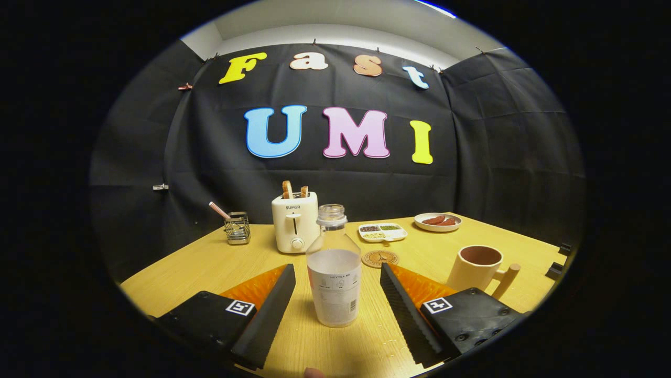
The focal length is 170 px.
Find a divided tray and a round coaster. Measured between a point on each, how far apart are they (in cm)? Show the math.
Divided tray: pixel (382, 232), depth: about 56.2 cm
Round coaster: pixel (380, 258), depth: about 41.3 cm
Gap across the image: about 5.9 cm
Depth gap = 56.2 - 41.3 = 14.9 cm
Distance = sqrt(gap across the image^2 + depth gap^2) = sqrt(5.9^2 + 14.9^2) = 16.0 cm
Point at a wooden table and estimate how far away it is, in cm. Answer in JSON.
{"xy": [209, 268], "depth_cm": 30.9}
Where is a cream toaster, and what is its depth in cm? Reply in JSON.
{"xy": [294, 222], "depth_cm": 41.2}
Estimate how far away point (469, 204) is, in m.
0.94
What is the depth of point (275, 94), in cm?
69.4
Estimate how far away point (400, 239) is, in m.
0.52
